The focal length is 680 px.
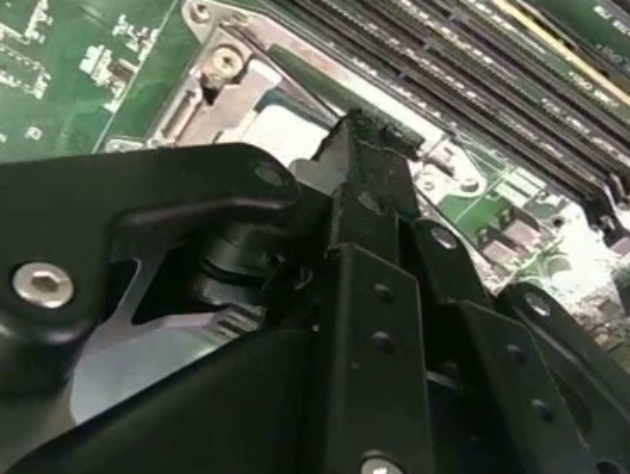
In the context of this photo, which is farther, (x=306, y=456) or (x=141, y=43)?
(x=141, y=43)

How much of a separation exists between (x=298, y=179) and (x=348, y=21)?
0.068 meters

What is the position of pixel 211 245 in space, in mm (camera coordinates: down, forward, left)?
(1, 105, 16)

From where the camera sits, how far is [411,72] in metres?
0.178

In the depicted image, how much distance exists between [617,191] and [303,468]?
0.509ft

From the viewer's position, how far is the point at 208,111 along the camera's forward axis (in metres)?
0.190

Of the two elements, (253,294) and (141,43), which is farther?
(141,43)

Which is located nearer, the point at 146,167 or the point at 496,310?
the point at 146,167

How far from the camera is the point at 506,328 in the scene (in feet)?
0.323

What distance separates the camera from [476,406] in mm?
87

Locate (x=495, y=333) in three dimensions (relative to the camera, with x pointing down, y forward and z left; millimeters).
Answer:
(14, 96, -25)

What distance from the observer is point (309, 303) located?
9.7 cm

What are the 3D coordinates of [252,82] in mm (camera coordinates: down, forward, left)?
(-42, 182, 17)

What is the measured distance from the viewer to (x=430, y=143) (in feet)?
0.643

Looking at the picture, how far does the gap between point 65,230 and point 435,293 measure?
57mm

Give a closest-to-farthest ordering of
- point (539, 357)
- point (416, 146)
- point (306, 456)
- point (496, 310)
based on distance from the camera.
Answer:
point (306, 456) → point (539, 357) → point (496, 310) → point (416, 146)

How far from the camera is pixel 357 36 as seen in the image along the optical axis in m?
0.174

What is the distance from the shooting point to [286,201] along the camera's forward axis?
0.108 m

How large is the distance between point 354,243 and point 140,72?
0.388ft

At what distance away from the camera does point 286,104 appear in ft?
0.611

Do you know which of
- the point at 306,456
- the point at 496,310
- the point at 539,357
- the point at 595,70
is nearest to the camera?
the point at 306,456

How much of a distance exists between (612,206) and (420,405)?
0.142 m

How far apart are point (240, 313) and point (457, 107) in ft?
0.327
